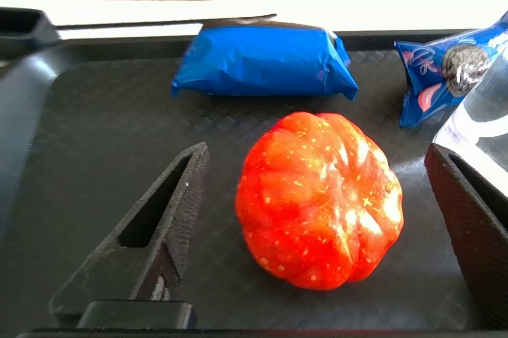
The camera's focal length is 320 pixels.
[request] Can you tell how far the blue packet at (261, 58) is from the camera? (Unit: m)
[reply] 0.195 m
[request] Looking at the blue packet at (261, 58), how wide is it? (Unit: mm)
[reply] 47 mm
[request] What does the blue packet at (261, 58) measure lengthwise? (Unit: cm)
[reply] 10.9 cm
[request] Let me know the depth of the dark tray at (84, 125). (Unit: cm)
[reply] 20.7 cm
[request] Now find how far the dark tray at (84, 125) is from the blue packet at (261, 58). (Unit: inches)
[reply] 4.9 in
